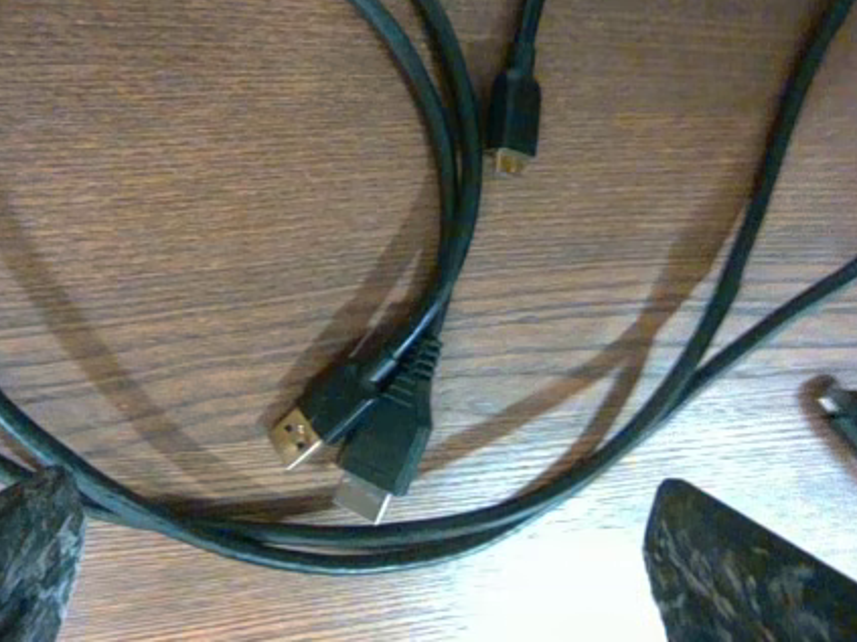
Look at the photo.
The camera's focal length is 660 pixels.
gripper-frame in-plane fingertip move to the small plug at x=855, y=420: Right by 0.162 metres; down by 0.068 metres.
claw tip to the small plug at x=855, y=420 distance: 0.206 metres.
